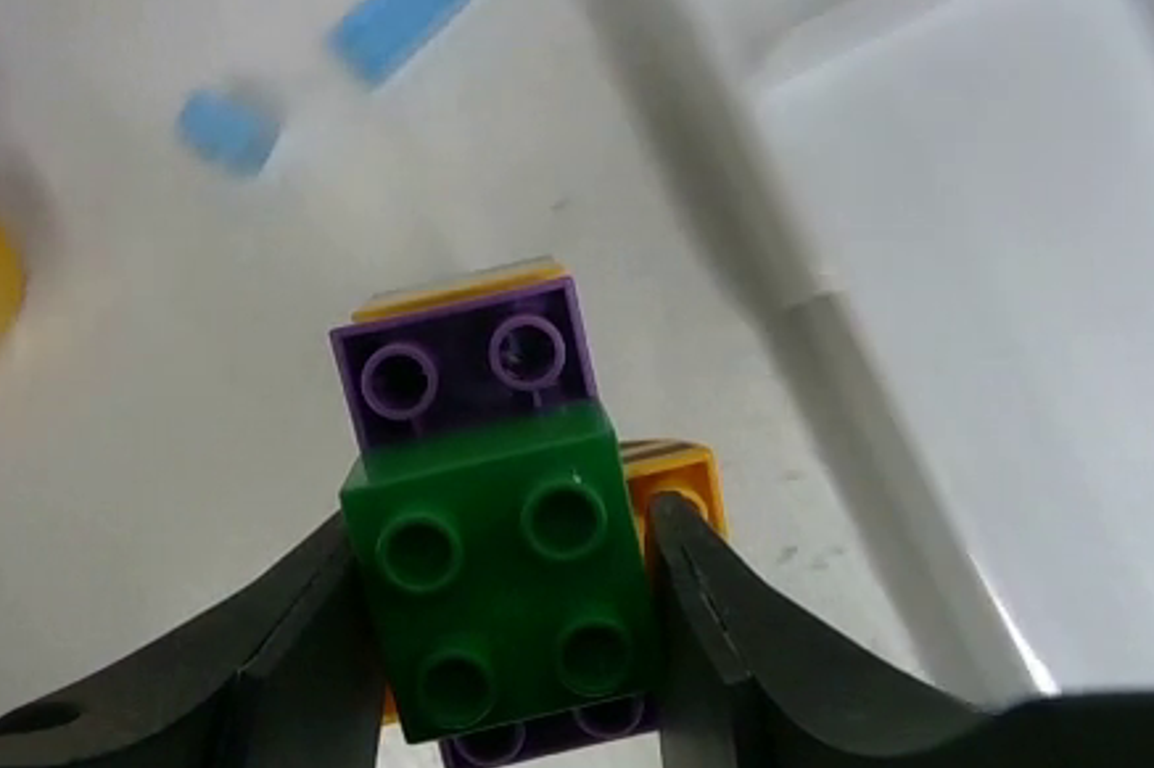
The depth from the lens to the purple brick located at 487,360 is 136 millimetres.
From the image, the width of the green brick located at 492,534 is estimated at 30 millimetres.
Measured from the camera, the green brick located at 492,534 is 120 millimetres away.
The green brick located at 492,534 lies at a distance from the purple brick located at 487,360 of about 26 millimetres.
